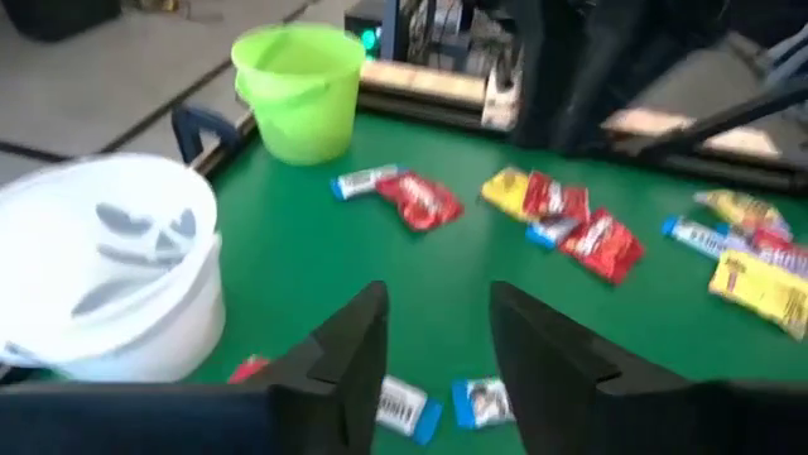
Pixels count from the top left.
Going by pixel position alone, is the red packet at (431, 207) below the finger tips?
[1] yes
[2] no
[2]

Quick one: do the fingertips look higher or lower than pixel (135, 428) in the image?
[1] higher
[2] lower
[1]

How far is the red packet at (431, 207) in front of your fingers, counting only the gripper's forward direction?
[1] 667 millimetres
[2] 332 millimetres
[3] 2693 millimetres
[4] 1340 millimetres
[2]

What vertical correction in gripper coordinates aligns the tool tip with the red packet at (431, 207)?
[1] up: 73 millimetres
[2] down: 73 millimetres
[2]

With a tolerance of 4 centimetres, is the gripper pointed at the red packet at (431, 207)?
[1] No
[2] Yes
[1]

